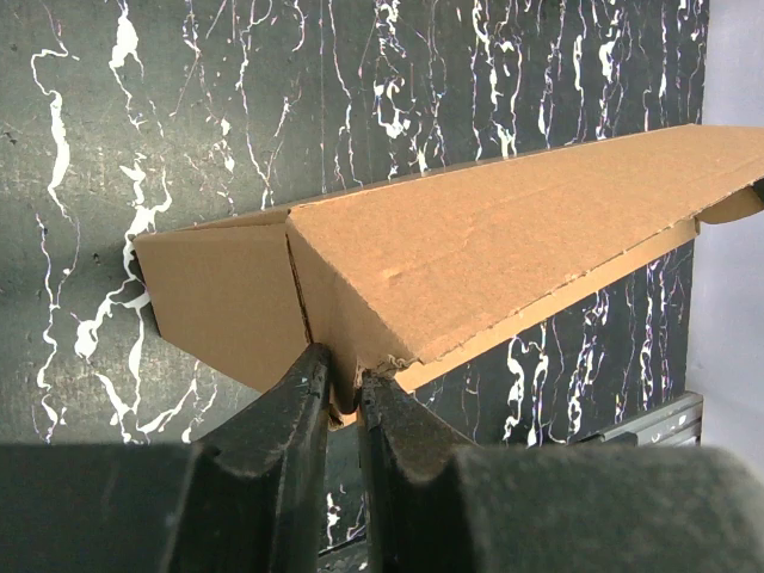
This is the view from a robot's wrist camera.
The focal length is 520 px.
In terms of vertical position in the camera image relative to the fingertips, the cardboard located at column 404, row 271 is further up.
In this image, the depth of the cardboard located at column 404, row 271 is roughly 125 millimetres.
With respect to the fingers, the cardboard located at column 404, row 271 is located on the right.
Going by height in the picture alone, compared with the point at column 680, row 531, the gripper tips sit higher.
